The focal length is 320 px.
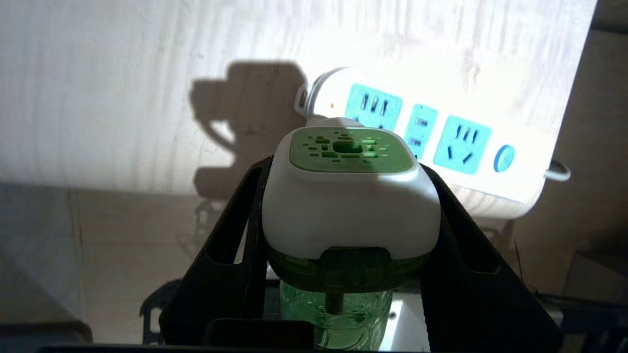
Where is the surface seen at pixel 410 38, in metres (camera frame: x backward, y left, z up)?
(-0.227, -0.068, 0.102)

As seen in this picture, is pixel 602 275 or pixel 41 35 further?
pixel 602 275

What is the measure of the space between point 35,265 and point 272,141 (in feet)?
3.841

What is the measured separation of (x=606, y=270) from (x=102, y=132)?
1.476 m

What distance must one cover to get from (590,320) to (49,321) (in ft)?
4.674

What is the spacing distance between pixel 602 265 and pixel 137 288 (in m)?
1.576

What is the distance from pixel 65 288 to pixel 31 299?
10.7 centimetres

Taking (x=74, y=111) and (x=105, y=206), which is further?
(x=105, y=206)

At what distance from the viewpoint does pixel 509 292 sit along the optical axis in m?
0.071

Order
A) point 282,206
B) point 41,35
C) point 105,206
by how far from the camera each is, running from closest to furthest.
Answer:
point 282,206, point 41,35, point 105,206

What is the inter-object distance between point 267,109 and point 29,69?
150 mm

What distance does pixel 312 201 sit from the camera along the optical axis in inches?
3.23

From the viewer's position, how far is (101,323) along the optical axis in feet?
3.470

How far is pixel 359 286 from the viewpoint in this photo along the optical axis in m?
0.083

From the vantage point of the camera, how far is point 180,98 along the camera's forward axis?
21.2 centimetres

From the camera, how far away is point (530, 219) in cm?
109.3

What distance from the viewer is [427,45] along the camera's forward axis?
0.229m

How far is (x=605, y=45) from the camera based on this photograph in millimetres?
947

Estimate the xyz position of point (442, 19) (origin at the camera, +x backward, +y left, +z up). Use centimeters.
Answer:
(-23.2, -9.3, 11.8)

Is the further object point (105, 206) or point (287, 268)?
point (105, 206)

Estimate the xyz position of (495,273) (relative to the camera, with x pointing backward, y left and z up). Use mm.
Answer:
(-75, -43, -22)

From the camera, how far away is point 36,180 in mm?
219

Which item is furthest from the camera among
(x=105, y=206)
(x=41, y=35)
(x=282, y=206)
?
(x=105, y=206)
